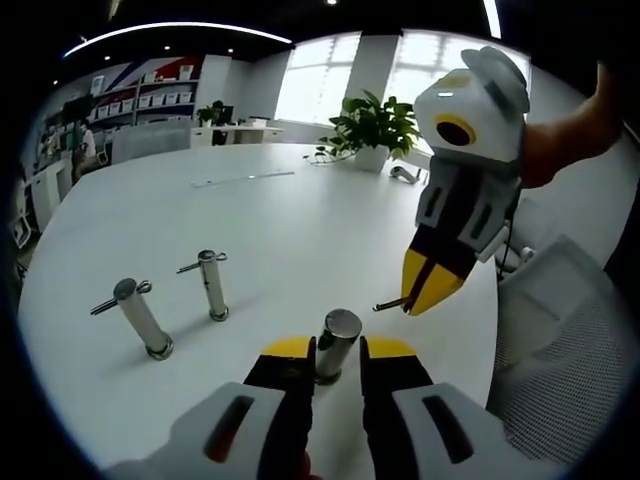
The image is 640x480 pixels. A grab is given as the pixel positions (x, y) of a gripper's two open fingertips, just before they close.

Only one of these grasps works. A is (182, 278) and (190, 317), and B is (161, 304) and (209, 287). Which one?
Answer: A

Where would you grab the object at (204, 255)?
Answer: [[173, 299], [241, 279]]

